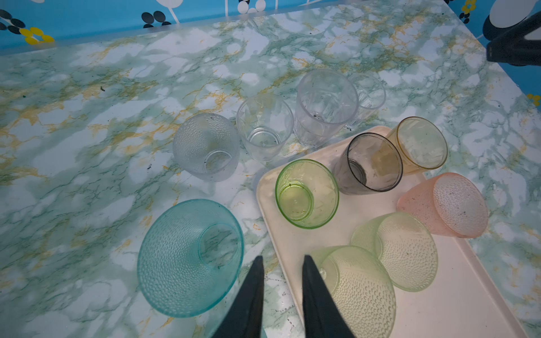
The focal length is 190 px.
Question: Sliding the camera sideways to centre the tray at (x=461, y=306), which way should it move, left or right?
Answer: right

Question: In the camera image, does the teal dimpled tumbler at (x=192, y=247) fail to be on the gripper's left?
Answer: no

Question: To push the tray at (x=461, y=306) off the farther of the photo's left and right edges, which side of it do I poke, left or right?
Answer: right

